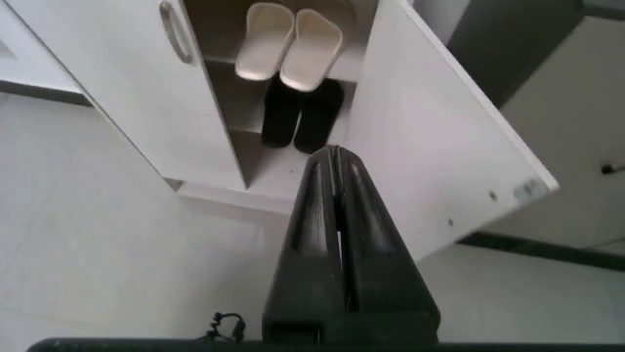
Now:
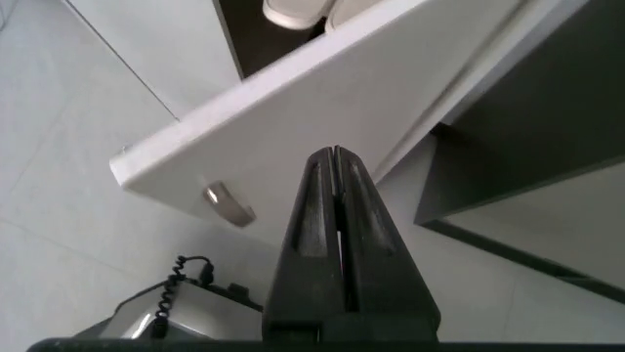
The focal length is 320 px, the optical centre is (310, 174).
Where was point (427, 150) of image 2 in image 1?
hidden
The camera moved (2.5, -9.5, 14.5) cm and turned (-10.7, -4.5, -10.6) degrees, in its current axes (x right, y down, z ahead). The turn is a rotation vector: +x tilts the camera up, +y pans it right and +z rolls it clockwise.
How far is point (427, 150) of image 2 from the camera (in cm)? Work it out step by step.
Same point in image 1: hidden, so can't triangulate
Depth: about 106.5 cm
